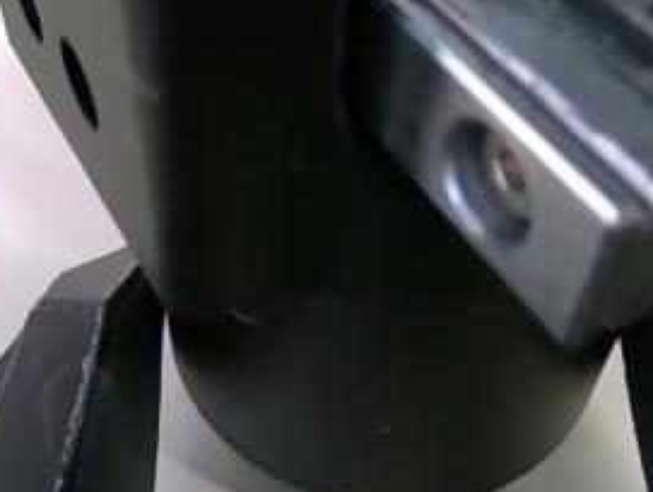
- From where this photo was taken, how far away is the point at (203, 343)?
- 9.0 centimetres
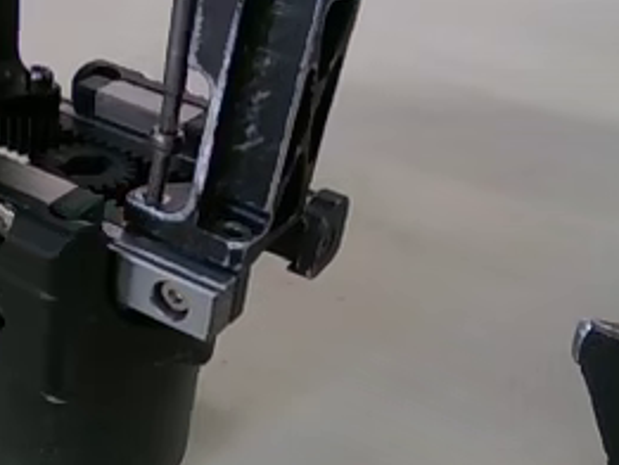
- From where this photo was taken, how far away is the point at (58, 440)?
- 15.2 centimetres
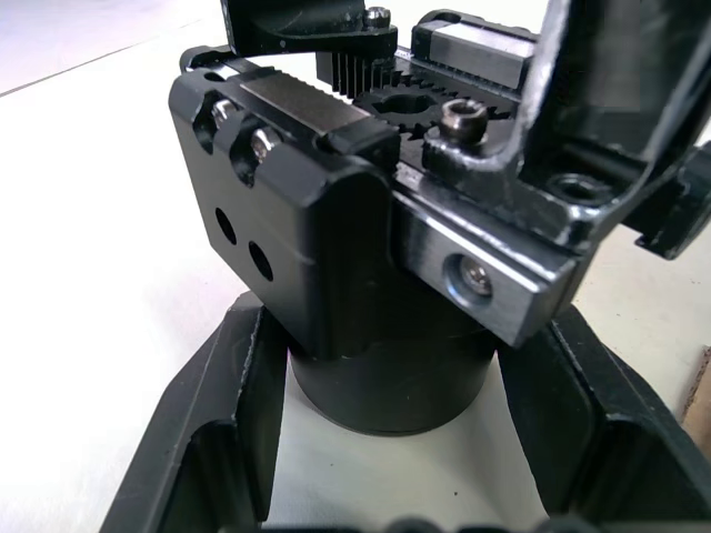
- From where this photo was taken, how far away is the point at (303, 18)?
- 7.2 centimetres
